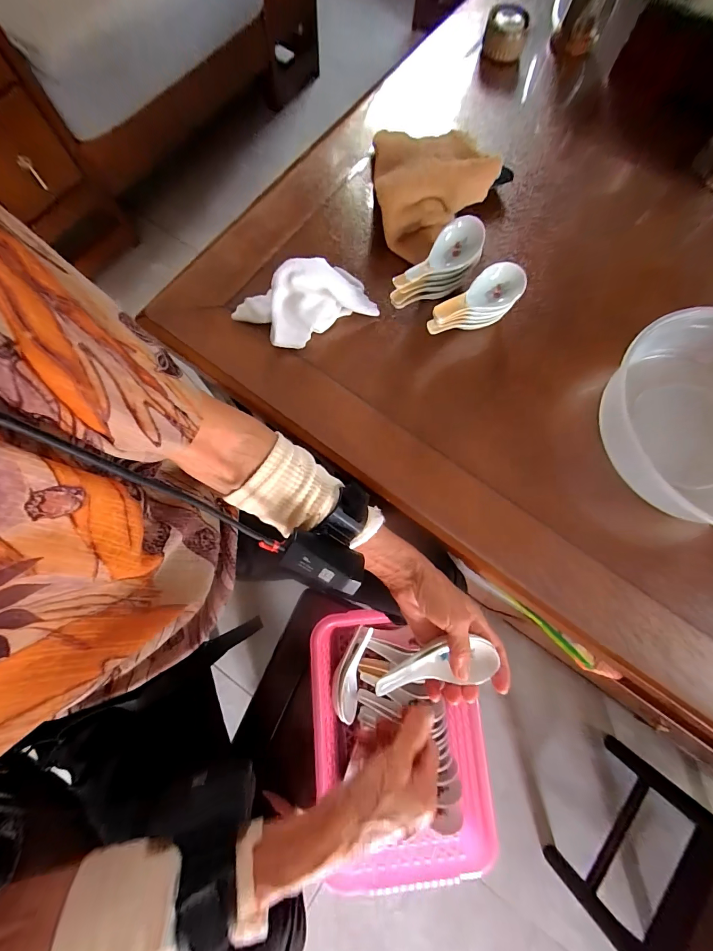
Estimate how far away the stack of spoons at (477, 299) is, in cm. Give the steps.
Edge pixels: (432, 335), (522, 267)
Physical size parallel to the image plane ≈ 12.5 cm
Size in the image = √((522 - 432)² + (335 - 267)²) = 113 px
Focal length ≈ 350 px
Distance from the camera = focal length · physical size / size in the image = 350 · 12.5 / 113 = 38.7 cm
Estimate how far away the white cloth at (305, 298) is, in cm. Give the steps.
Edge pixels: (234, 320), (349, 273)
Physical size parallel to the image plane ≈ 13.9 cm
Size in the image = √((349 - 234)² + (320 - 273)²) = 124 px
Distance from the camera = focal length · physical size / size in the image = 350 · 13.9 / 124 = 39.2 cm
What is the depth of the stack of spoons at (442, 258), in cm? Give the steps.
Edge pixels: (395, 308), (482, 222)
Physical size parallel to the image plane ≈ 14.0 cm
Size in the image = √((482 - 395)² + (308 - 222)²) = 122 px
Distance from the camera = focal length · physical size / size in the image = 350 · 14.0 / 122 = 40.2 cm
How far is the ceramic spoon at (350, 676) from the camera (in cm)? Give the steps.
Edge pixels: (361, 627), (341, 723)
Physical size parallel to the image plane ≈ 14.4 cm
Size in the image = √((361 - 341)² + (723 - 627)²) = 98 px
Distance from the camera = focal length · physical size / size in the image = 350 · 14.4 / 98 = 51.4 cm
